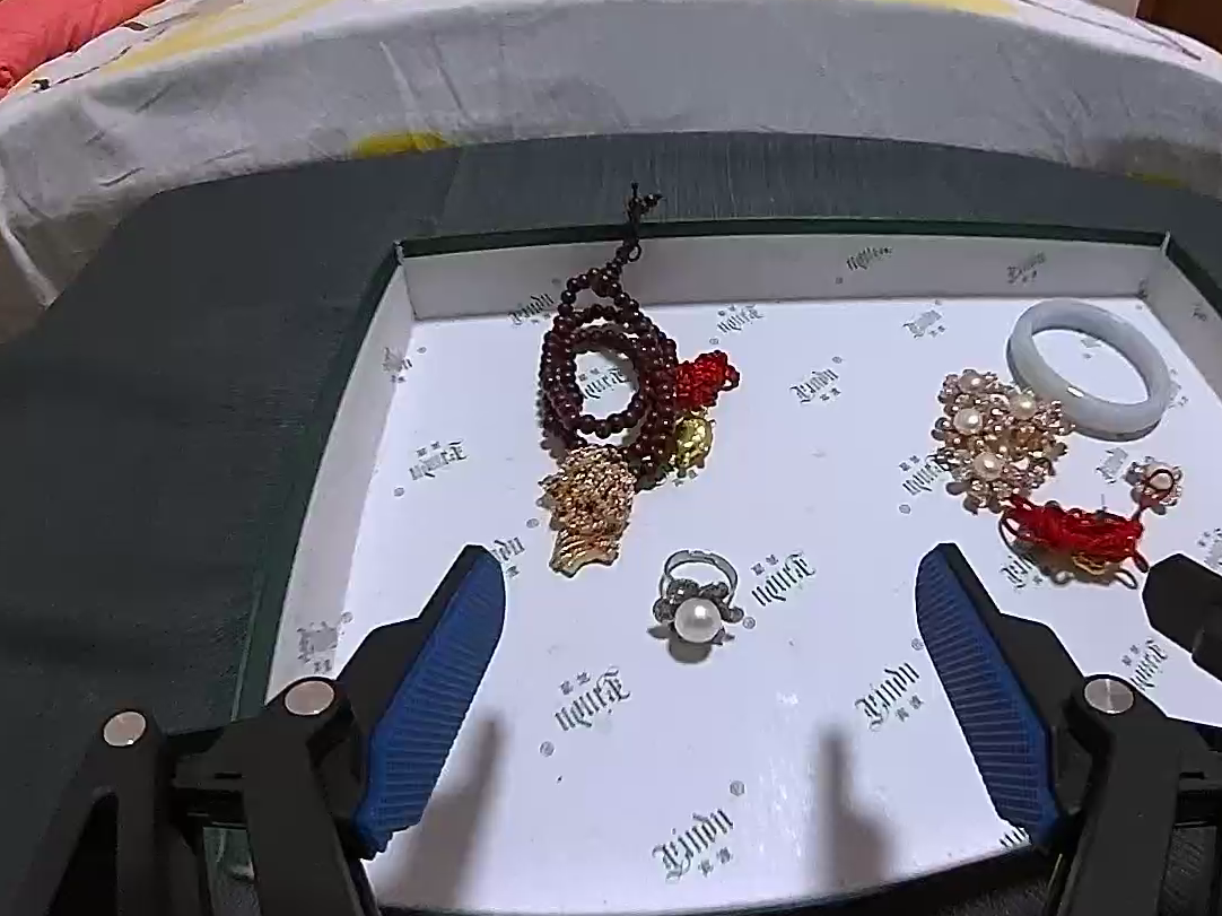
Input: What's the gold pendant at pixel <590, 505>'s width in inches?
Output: 0.9 inches, roughly.
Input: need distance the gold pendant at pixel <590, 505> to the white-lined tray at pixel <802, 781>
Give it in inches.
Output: Roughly 3.5 inches in a straight line.
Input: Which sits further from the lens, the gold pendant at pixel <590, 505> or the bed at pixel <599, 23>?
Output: It would be the bed.
